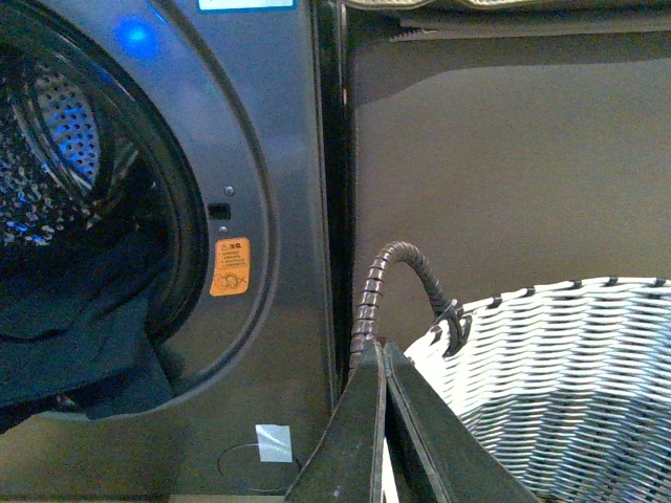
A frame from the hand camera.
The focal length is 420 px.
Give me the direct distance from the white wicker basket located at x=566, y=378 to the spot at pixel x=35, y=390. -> 49.1 cm
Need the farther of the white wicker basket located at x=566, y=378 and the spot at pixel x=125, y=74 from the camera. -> the white wicker basket located at x=566, y=378
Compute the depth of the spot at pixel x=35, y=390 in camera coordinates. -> 37.7 cm
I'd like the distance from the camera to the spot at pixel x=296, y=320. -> 41.2 cm
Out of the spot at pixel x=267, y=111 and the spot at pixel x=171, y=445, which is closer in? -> the spot at pixel x=267, y=111
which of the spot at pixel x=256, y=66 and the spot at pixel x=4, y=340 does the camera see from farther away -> the spot at pixel x=4, y=340
